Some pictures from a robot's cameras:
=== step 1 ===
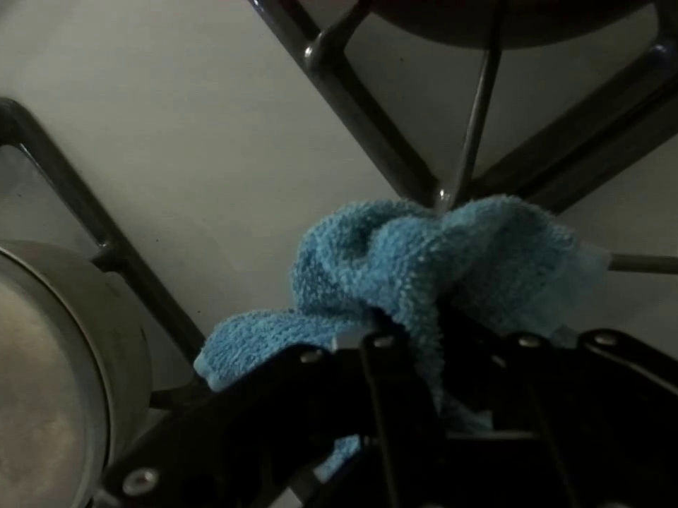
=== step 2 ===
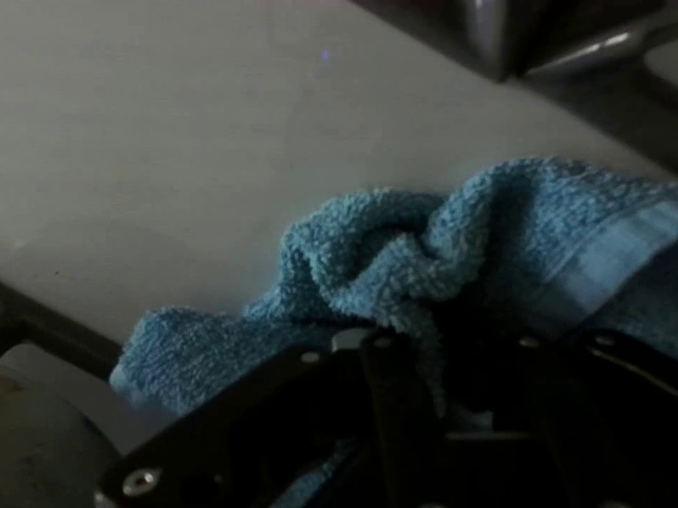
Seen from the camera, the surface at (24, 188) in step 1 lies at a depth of twelve inches.
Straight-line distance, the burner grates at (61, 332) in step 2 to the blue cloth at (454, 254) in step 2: six inches.
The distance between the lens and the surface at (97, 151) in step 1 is twelve inches.
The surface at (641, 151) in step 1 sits ten inches from the camera.
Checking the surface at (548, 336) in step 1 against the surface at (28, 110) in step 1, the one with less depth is the surface at (548, 336) in step 1.
